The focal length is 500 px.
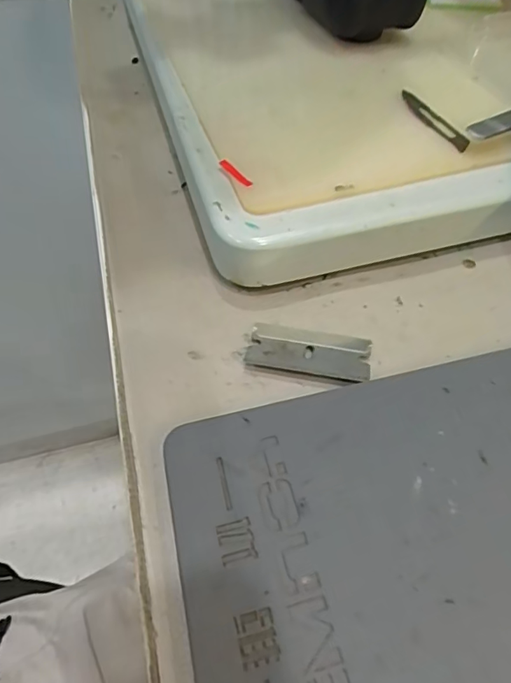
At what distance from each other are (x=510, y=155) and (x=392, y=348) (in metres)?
0.09

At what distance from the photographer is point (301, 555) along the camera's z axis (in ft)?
0.40

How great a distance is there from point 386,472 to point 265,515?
1.35 inches

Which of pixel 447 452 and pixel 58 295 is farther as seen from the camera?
pixel 58 295

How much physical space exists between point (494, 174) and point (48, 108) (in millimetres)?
431

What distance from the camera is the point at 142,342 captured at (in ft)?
0.53

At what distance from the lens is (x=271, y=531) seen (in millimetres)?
124

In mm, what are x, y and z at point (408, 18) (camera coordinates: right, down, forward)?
(71, -151, 224)

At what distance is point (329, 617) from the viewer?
0.371ft

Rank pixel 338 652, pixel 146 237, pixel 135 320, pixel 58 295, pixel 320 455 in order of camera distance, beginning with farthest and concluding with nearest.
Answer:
pixel 58 295, pixel 146 237, pixel 135 320, pixel 320 455, pixel 338 652

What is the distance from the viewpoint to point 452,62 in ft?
0.75

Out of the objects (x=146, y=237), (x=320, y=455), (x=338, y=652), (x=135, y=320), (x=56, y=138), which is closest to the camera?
(x=338, y=652)

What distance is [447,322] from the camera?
168 mm

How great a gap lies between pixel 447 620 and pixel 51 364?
2.665ft

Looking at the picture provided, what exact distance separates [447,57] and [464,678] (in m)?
0.25

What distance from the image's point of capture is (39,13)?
0.41 meters

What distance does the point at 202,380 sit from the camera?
156mm

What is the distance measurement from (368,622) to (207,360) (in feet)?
0.28

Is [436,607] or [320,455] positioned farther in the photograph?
[320,455]

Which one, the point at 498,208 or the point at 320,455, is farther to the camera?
the point at 498,208

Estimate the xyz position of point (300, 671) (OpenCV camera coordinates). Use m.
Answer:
(0.009, 0.069, 0.107)

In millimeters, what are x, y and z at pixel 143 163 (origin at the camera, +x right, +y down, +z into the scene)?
(-52, -83, 229)

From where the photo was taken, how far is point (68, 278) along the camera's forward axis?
724 millimetres
